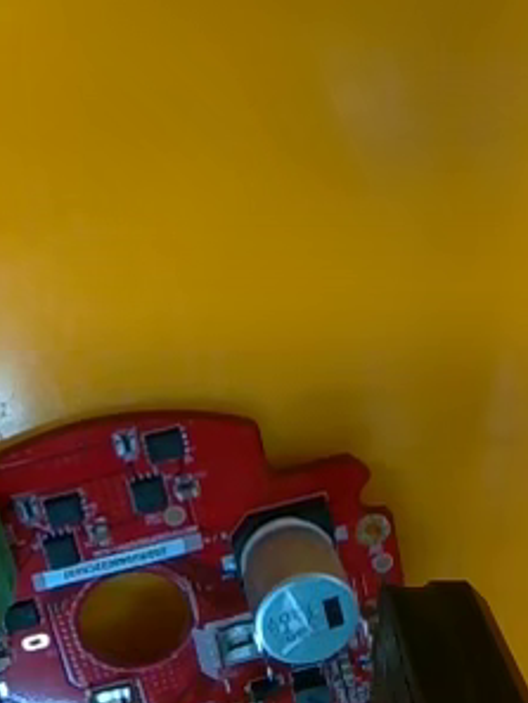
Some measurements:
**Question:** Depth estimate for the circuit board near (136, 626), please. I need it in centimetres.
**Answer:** 16.7 centimeters

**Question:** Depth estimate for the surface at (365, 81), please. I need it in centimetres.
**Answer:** 12.7 centimeters

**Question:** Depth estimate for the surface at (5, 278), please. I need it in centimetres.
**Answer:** 13.2 centimeters

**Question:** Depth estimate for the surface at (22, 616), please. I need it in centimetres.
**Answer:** 15.7 centimeters

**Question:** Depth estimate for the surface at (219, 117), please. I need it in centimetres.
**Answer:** 12.5 centimeters

